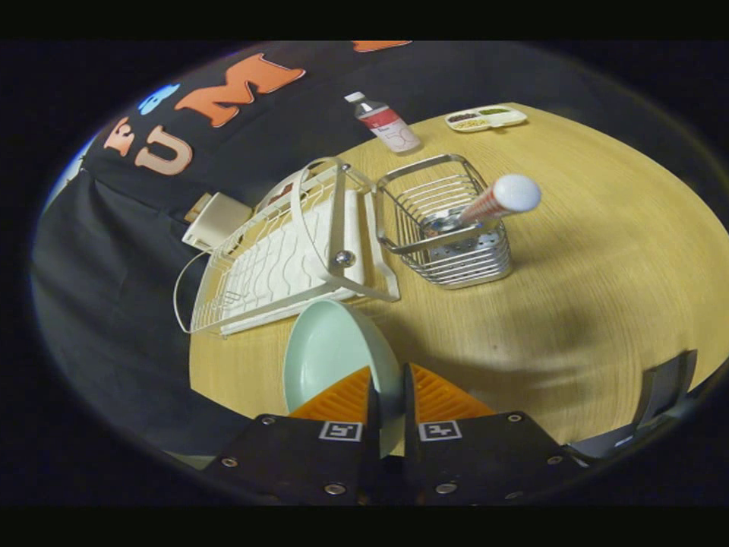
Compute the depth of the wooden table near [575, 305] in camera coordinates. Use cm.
Approx. 15.3 cm
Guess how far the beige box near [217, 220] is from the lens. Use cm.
Approx. 59.7 cm
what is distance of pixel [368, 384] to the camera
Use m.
Approx. 0.115 m
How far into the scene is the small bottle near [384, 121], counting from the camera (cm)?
Approx. 33.6 cm
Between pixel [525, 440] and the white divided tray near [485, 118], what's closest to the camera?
Pixel [525, 440]
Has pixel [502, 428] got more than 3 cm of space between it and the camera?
Yes
